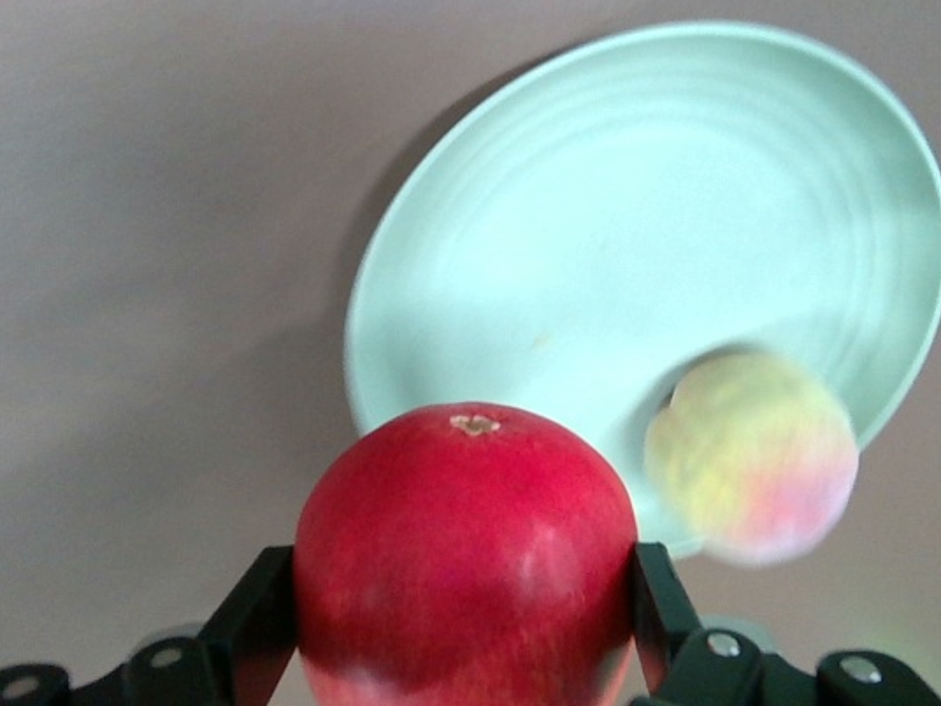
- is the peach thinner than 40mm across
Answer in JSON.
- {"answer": false}
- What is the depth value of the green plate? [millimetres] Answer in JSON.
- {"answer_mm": 239}
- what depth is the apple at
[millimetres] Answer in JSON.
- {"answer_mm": 117}
